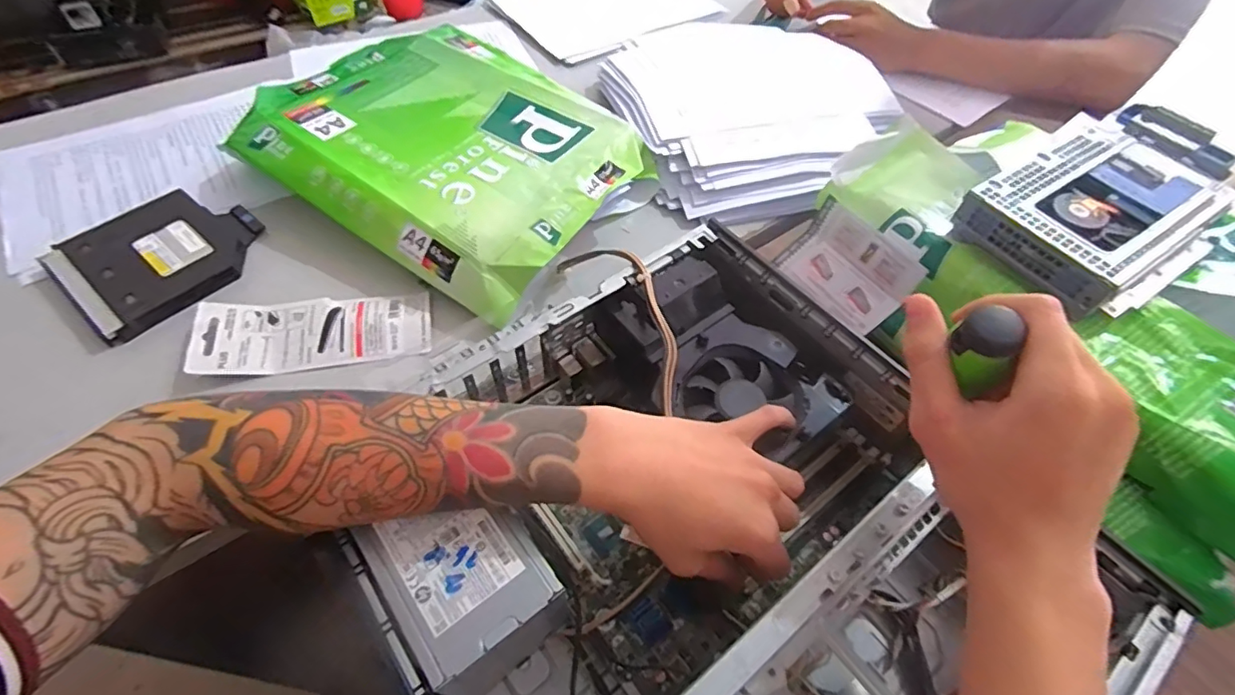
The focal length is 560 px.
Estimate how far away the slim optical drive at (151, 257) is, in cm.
50.8
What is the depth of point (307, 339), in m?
0.457
